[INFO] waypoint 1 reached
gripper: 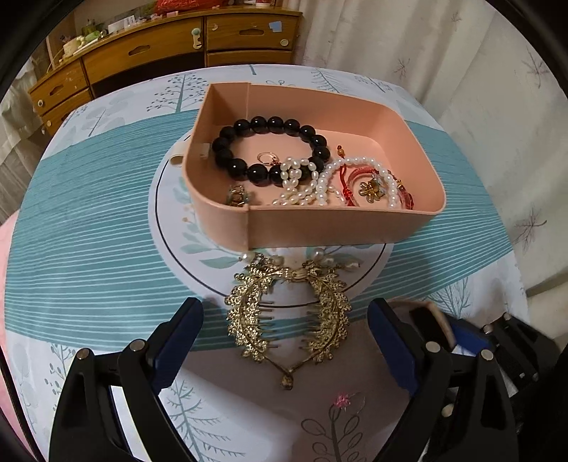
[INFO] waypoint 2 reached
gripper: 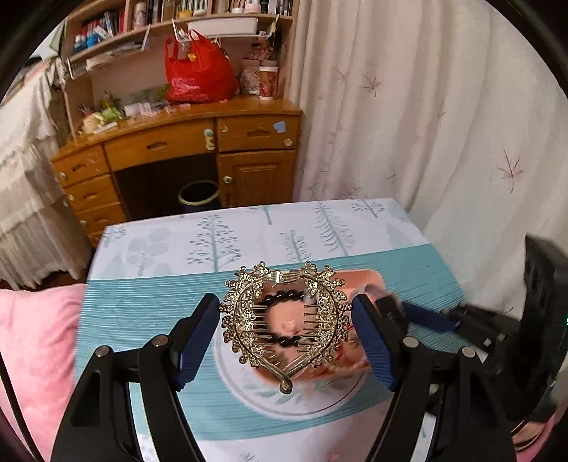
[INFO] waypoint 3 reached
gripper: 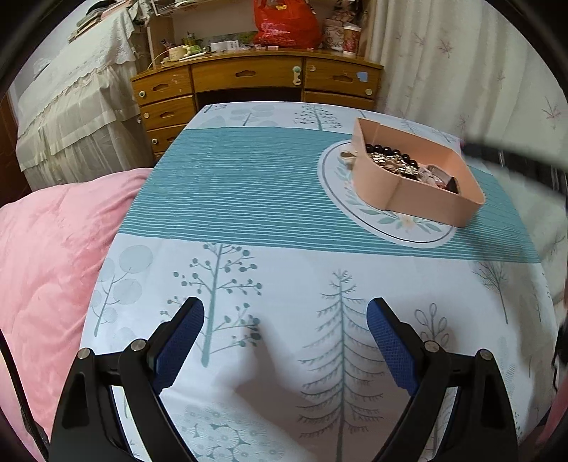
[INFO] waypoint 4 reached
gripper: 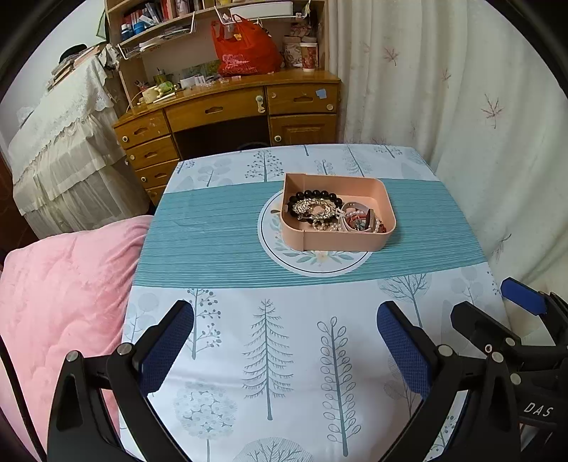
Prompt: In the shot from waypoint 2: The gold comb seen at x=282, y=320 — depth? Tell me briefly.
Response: The depth is 26.4 cm.

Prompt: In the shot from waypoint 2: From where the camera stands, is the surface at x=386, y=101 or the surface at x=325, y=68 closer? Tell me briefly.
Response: Looks like the surface at x=386, y=101.

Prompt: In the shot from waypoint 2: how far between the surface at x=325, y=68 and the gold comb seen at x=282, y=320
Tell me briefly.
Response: Just about 74.4 cm.

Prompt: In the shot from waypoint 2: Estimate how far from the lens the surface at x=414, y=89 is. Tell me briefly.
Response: Roughly 33.7 cm.

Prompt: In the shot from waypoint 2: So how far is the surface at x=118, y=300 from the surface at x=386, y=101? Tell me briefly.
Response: Approximately 71.4 cm.

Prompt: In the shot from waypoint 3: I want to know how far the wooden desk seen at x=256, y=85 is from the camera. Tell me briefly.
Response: About 76.7 cm from the camera.

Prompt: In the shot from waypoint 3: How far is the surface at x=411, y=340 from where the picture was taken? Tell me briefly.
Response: It's 7.2 cm away.

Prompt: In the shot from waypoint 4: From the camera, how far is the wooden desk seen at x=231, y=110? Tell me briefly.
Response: 86.5 cm, roughly.

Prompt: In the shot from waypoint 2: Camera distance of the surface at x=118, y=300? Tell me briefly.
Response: Maybe 25.0 cm.

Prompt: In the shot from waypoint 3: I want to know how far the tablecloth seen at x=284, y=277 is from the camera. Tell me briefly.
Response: 17.4 cm.

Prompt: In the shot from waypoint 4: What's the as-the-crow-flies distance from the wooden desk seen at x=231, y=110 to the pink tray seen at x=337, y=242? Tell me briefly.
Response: I get 88.3 cm.

